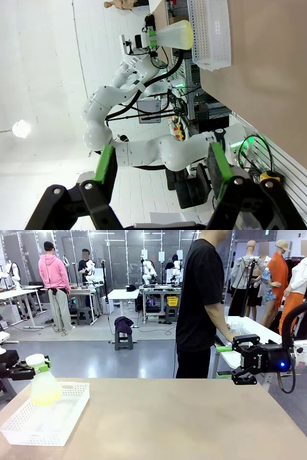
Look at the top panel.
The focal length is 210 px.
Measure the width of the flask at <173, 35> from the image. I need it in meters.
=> About 0.08 meters.
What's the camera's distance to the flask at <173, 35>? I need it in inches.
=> I'd say 26 inches.
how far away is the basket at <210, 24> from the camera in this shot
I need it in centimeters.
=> Depth: 60 centimeters.
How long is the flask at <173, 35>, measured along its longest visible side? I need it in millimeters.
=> 120 millimeters end to end.
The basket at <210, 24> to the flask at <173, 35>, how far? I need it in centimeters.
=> Around 13 centimeters.
